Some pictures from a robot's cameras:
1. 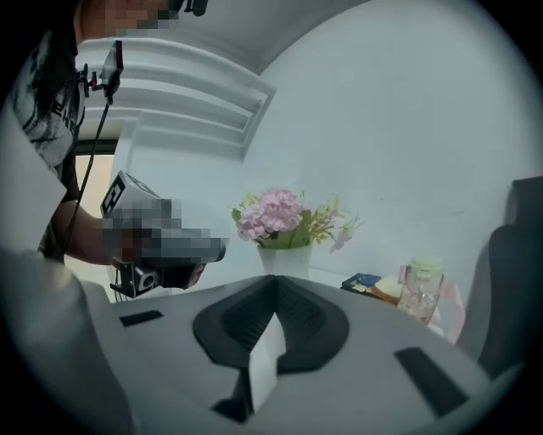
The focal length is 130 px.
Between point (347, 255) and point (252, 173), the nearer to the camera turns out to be point (347, 255).
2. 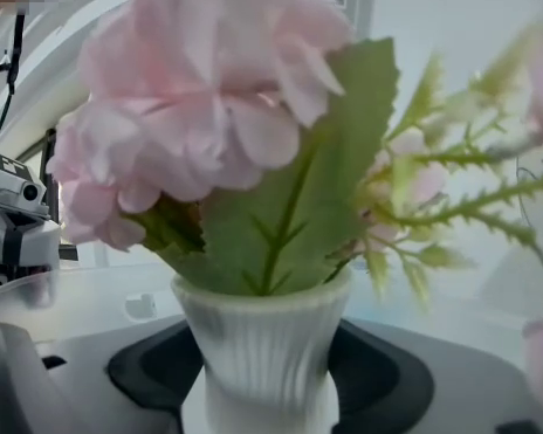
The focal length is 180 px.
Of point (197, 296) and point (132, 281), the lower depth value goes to point (197, 296).
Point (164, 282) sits 434 mm from the camera.
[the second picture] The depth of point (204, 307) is 57 mm.
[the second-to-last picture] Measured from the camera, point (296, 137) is 654 mm away.
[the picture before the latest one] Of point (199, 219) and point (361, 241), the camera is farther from point (199, 219).
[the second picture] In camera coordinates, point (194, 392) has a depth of 155 mm.
